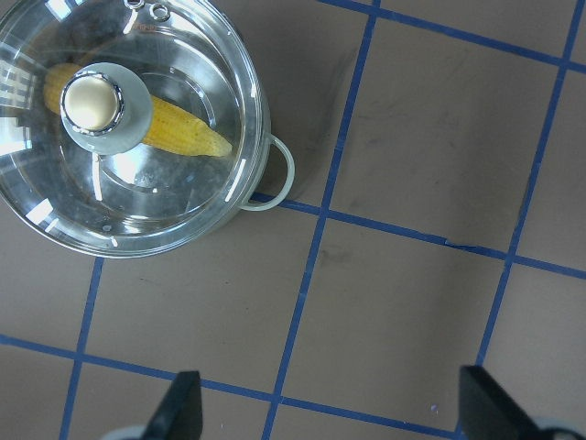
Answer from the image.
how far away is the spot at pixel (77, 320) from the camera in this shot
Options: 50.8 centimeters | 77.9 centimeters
50.8 centimeters
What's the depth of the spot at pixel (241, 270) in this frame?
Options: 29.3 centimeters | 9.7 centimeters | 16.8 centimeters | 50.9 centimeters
50.9 centimeters
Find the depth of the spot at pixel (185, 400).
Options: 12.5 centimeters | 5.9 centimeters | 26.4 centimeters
12.5 centimeters
